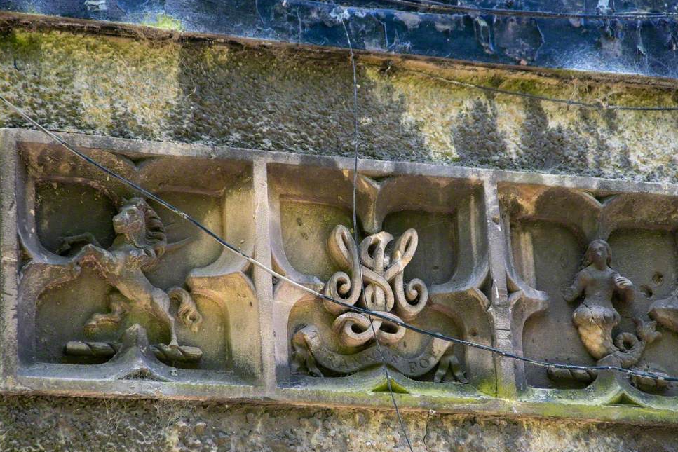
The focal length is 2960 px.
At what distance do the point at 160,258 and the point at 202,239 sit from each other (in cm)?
23

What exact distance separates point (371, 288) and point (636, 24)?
70.7 inches

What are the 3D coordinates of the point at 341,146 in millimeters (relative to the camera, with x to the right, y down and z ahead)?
(7, -270, 10000)

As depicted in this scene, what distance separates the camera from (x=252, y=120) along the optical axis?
9860 mm

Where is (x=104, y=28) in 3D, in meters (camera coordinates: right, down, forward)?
(-0.76, -0.64, 9.63)

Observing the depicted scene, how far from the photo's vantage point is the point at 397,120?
10233 mm

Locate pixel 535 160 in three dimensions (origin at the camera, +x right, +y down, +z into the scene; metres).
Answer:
(0.69, -0.23, 10.45)

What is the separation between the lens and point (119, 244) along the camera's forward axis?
9.28 metres

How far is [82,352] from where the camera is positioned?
8.98 m

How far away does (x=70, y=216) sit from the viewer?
939 cm

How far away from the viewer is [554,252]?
10490mm

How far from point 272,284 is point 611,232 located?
5.66 ft

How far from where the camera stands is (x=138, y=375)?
8.84 metres

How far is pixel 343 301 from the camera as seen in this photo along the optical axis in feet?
31.6

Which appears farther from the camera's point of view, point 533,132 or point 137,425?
point 533,132

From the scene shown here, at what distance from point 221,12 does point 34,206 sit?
1.07m

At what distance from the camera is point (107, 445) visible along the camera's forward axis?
28.4 ft

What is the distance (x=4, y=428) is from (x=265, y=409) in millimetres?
948

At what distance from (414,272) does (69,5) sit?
5.00ft
